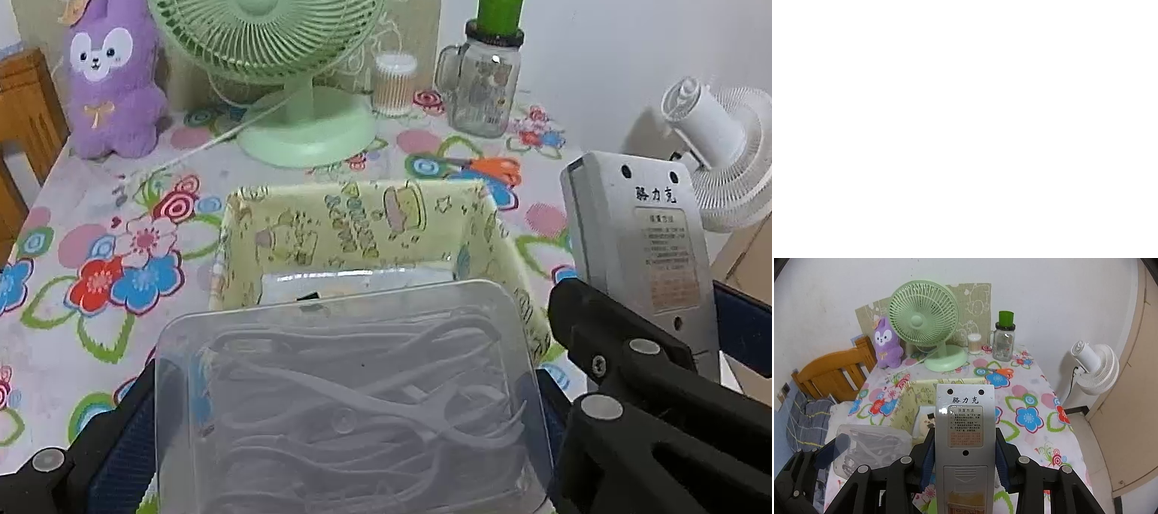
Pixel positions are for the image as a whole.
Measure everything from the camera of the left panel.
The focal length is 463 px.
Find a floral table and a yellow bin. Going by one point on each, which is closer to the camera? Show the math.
Floral table: pixel (93, 241), depth ≈ 43.2 cm
Yellow bin: pixel (364, 219), depth ≈ 35.4 cm
Depths: 35.4 < 43.2
Answer: yellow bin
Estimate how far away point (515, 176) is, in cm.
51.0
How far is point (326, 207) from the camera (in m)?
0.345
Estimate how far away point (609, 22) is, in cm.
61.3
